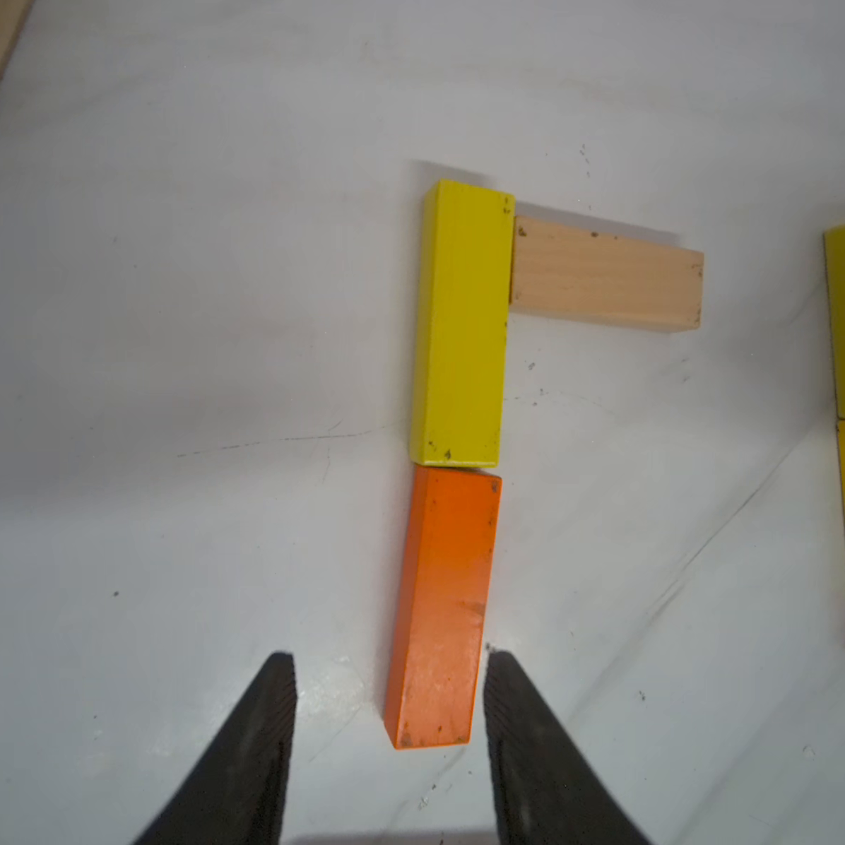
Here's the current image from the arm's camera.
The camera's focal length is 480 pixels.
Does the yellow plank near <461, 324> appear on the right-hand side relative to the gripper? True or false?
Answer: true
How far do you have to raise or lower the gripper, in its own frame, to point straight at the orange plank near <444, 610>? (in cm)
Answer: down by 4.1 cm
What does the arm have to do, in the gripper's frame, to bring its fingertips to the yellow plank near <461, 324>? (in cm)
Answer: right by 2.3 cm, then up by 4.1 cm, then forward by 9.1 cm
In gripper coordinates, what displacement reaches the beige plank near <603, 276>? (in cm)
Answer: right by 7.8 cm, then up by 5.1 cm, then forward by 11.7 cm
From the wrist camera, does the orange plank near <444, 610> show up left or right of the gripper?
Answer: right
